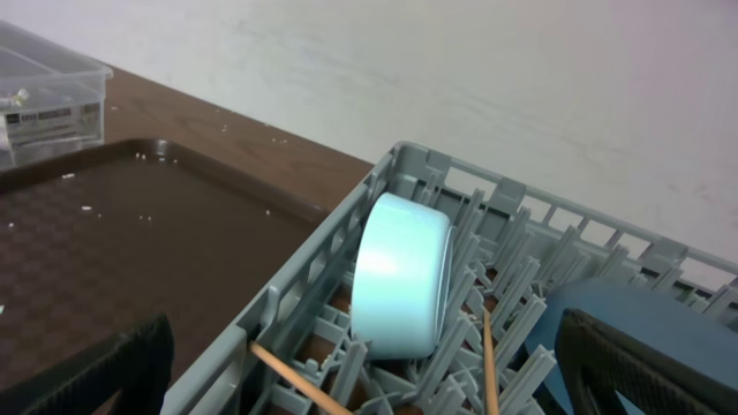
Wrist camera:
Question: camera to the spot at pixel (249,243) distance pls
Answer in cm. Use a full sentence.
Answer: Relative to the camera, the spot at pixel (249,243) sits at a depth of 37.5 cm.

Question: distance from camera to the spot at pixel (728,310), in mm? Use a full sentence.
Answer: The spot at pixel (728,310) has a depth from the camera of 421 mm.

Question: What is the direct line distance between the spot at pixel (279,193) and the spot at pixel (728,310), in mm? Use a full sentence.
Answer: The Euclidean distance from the spot at pixel (279,193) to the spot at pixel (728,310) measures 534 mm.

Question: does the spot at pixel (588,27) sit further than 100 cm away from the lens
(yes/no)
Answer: No

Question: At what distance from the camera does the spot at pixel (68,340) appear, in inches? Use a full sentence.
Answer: The range from the camera to the spot at pixel (68,340) is 9.6 in.

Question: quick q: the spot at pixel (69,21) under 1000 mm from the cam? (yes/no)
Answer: Yes

